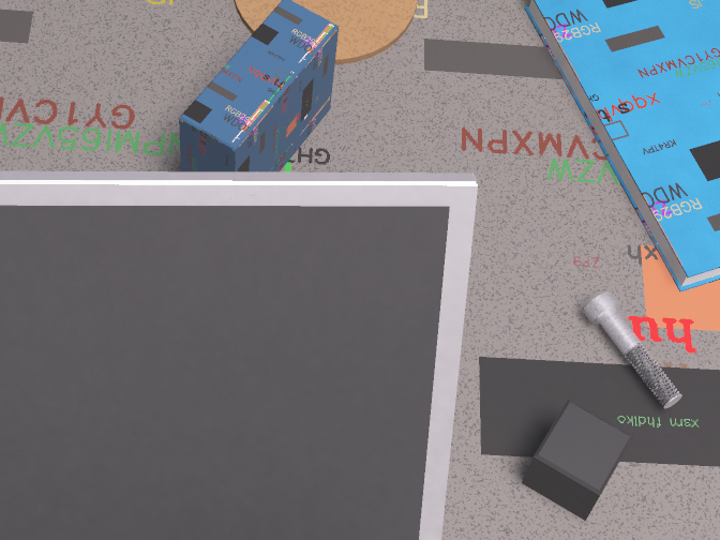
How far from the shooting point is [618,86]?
0.741 m

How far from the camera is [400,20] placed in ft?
2.507

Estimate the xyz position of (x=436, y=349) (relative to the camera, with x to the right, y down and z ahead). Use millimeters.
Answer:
(28, 29, 546)

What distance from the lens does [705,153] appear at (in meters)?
0.725

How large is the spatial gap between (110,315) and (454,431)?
0.626 feet

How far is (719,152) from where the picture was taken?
726 millimetres

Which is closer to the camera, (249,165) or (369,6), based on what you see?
(249,165)

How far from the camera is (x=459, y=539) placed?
2.076ft

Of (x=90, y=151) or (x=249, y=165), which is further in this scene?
(x=90, y=151)

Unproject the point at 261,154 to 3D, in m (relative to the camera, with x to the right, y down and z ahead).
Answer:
(-0.044, -0.051, 0.680)

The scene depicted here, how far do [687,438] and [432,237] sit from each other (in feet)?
0.676

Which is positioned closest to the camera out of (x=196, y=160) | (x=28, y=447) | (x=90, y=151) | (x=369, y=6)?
(x=28, y=447)

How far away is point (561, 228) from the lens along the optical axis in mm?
714

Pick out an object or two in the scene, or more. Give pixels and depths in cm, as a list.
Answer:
- cube (576, 460): 62.1 cm
- box (264, 96): 65.9 cm
- bolt (630, 346): 67.2 cm

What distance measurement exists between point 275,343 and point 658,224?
240mm

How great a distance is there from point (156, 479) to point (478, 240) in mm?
213

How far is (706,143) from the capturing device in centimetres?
72.8

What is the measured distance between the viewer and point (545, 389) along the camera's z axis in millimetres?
671
